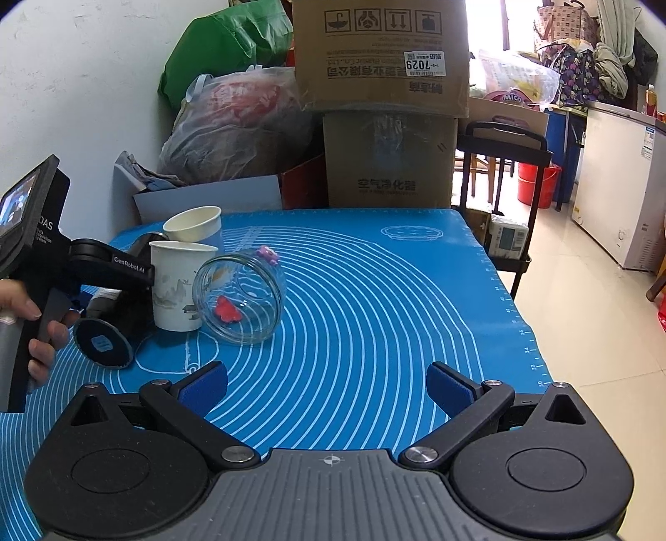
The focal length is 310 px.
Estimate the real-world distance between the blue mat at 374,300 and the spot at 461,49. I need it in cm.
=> Approximately 39.7 cm.
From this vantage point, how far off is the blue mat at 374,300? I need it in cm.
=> Approximately 32.6 cm.
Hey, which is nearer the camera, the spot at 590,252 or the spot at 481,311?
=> The spot at 481,311.
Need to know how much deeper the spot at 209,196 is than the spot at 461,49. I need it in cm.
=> Approximately 22.7 cm.
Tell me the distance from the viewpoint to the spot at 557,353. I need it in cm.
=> Approximately 84.2 cm.
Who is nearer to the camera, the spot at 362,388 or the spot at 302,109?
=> The spot at 362,388.
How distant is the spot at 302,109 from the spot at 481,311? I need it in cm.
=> Approximately 39.8 cm.
